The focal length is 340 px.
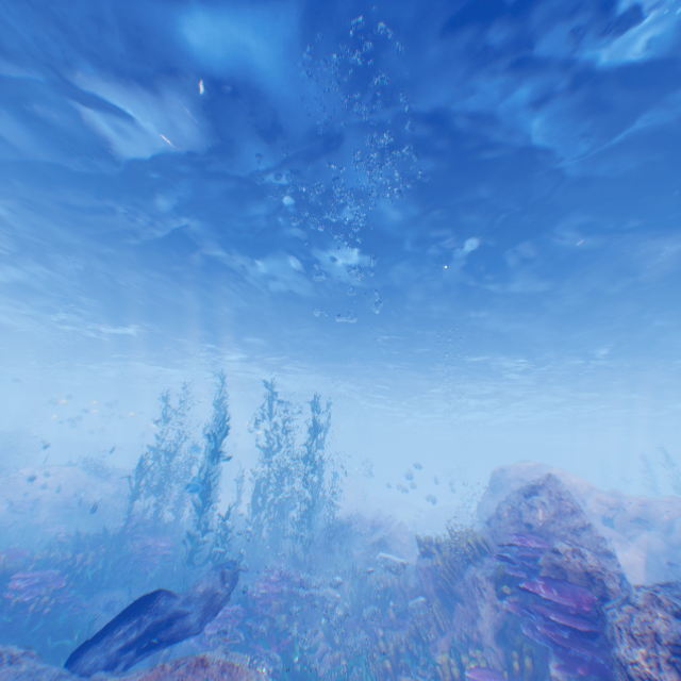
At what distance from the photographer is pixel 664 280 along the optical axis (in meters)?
14.1

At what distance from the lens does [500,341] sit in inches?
845

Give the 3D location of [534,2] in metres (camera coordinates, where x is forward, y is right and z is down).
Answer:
(6.27, 3.57, -6.22)

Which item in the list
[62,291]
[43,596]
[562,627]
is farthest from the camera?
[62,291]

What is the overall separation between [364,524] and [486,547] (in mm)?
20688

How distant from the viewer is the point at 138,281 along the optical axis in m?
17.4

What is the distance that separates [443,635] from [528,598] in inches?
101

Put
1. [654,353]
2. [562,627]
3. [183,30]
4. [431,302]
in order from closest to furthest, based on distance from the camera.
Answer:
[562,627] < [183,30] < [431,302] < [654,353]

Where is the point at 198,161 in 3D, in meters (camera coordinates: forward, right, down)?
(10.12, -4.22, -5.33)

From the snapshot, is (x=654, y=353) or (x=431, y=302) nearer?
(x=431, y=302)

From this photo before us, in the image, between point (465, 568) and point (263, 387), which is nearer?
point (465, 568)

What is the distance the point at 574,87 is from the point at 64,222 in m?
17.0

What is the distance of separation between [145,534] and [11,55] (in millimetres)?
14745

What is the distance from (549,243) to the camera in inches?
491

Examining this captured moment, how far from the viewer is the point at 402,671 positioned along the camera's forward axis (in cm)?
730

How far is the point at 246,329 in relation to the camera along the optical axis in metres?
22.6

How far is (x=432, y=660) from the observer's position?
6.90 metres

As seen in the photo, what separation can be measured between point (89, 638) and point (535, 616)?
7370 mm

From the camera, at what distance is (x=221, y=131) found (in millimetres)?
9148

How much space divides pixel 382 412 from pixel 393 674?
4299 cm

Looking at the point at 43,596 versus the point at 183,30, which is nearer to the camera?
the point at 183,30

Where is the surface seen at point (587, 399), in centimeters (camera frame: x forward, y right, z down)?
(3412, 2479, 592)

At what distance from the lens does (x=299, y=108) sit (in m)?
8.41
